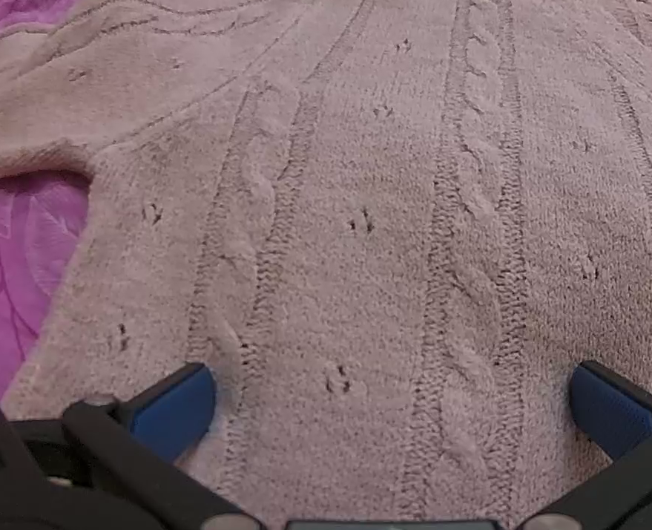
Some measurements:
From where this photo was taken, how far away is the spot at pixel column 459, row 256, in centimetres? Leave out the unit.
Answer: 15.9
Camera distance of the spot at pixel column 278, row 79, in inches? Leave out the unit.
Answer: 8.5
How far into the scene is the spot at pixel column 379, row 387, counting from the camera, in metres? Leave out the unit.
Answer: 0.146
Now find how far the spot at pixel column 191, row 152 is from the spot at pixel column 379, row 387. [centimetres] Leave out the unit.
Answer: 11.1
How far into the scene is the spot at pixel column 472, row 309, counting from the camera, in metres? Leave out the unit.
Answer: 0.153
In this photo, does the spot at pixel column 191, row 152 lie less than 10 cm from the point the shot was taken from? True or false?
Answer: false
